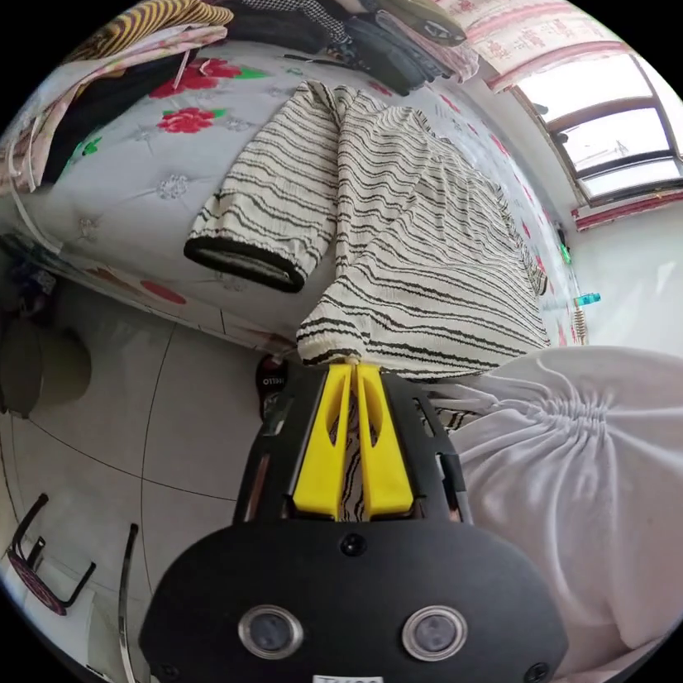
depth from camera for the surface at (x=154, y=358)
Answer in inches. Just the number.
33.2
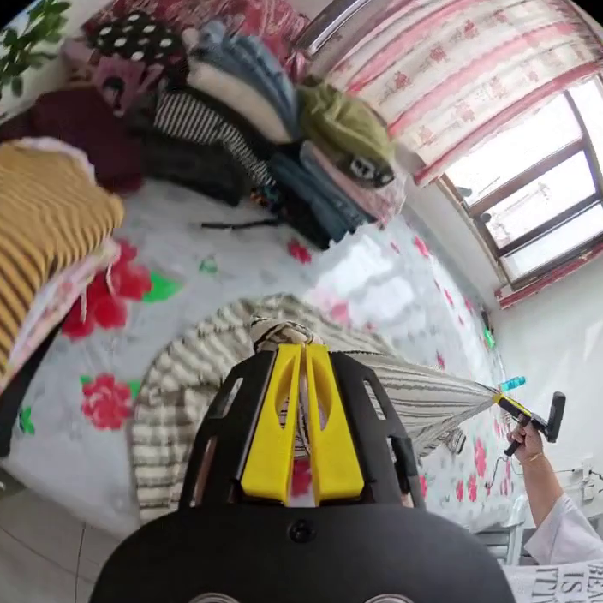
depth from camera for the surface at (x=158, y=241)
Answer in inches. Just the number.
19.1
